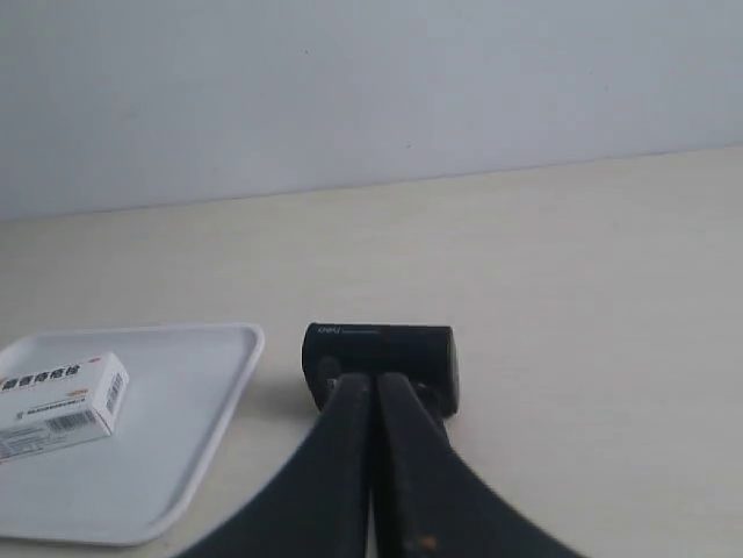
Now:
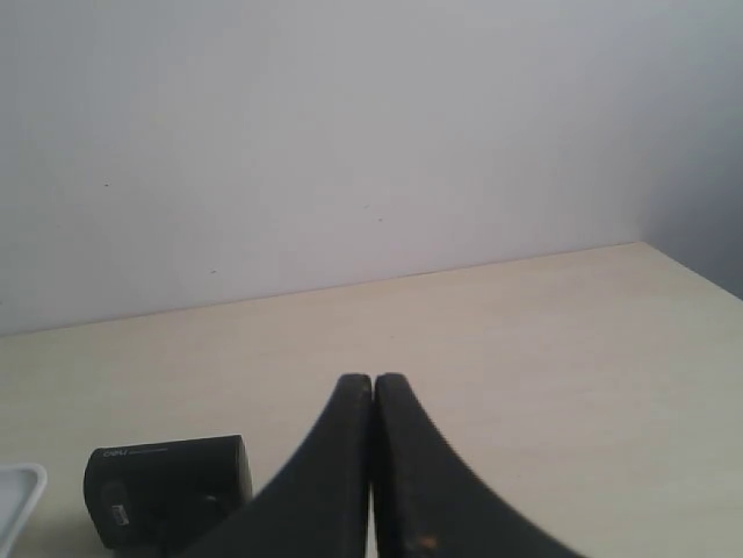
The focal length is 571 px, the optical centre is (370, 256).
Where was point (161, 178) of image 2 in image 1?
[358, 42]
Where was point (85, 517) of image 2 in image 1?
[300, 380]
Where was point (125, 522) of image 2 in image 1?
[337, 392]
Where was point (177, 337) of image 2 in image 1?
[371, 212]
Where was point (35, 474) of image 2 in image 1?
[255, 335]
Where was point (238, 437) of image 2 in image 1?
[448, 329]
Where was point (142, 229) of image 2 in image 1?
[338, 99]
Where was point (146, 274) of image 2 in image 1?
[342, 147]
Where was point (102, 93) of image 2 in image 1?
out of view
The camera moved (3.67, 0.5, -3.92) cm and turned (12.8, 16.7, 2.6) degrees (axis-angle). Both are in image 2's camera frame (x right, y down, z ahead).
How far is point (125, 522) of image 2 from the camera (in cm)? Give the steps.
In image 1: (337, 392)
Lens distortion: small
Corrected for the turn = (337, 392) rotated by (-12.8, -16.7, -2.6) degrees = (161, 558)
Shift in x = 161 - 125 = 36 px
Pixels from centre = 161 - 370 = -209 px
Depth = (focal length * move right - pixels from centre * move ahead) / shift = (571 * 3.67 - (-209) * (-3.92)) / 36 = (2095.57 - 819.28) / 36 = 1276.29 / 36 = 35.5 cm
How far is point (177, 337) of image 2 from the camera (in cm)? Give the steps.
In image 1: (371, 212)
Lens distortion: small
Corrected for the turn = (371, 212) rotated by (-12.8, -16.7, -2.6) degrees = (199, 346)
Shift in x = 199 - 177 = 22 px
Pixels from centre = 199 - 370 = -171 px
Depth = (focal length * move right - pixels from centre * move ahead) / shift = (571 * 3.67 - (-171) * (-3.92)) / 22 = (2095.57 - 670.32) / 22 = 1425.25 / 22 = 64.8 cm
